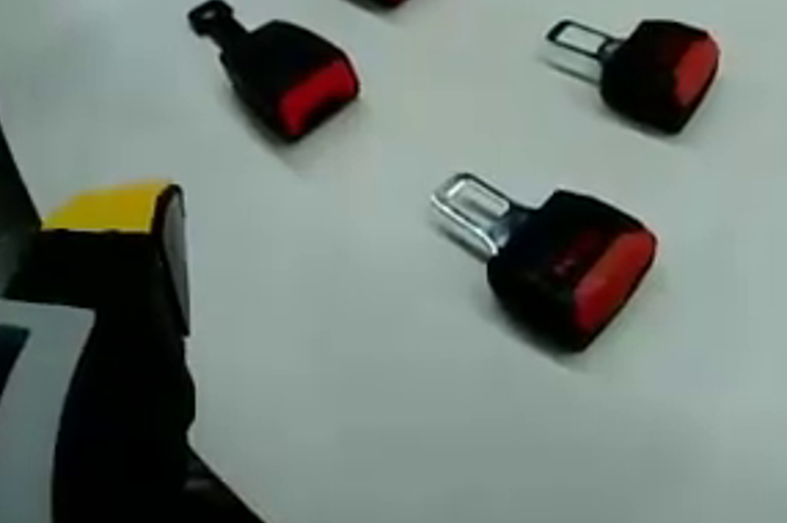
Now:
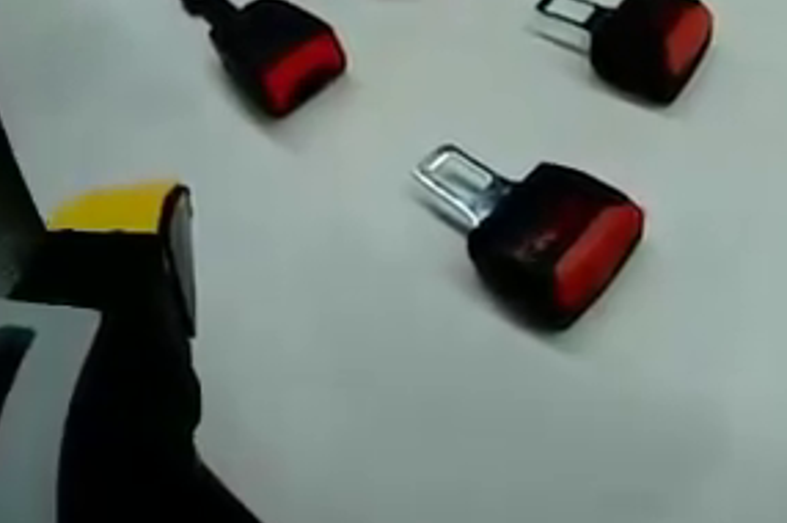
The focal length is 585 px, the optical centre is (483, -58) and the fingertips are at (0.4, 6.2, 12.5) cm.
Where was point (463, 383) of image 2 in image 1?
[481, 404]
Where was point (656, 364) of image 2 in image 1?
[666, 384]
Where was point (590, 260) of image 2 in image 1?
[606, 285]
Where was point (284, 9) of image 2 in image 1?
[296, 34]
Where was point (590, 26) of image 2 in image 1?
[600, 56]
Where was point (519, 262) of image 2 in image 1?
[539, 287]
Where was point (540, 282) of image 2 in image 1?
[559, 306]
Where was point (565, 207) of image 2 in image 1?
[583, 234]
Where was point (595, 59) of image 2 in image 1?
[605, 89]
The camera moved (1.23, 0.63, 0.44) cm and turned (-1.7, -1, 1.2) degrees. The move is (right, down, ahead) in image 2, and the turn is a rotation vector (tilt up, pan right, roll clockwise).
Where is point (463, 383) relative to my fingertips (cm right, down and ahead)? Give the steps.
Same point in image 1: (481, 404)
Lens distortion: too large to triangulate
Estimated depth ≈ 15.5 cm
Right of the camera ≈ -0.7 cm
Down from the camera ≈ 14.8 cm
From the fingertips = (right, down, depth) - fingertips = (-0.7, 14.8, 15.5) - (0.4, 6.2, 12.5) = (-1.1, 8.6, 3.0) cm
Would the fingertips close on that exact spot? no
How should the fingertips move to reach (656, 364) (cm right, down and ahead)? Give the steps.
Same point in image 1: (666, 384)
Lens distortion: too large to triangulate
Estimated depth ≈ 15.1 cm
Right of the camera ≈ 5.8 cm
Down from the camera ≈ 14.1 cm
From the fingertips = (right, down, depth) - fingertips = (5.8, 14.1, 15.1) - (0.4, 6.2, 12.5) = (5.4, 7.9, 2.6) cm
Would the fingertips close on that exact spot? no
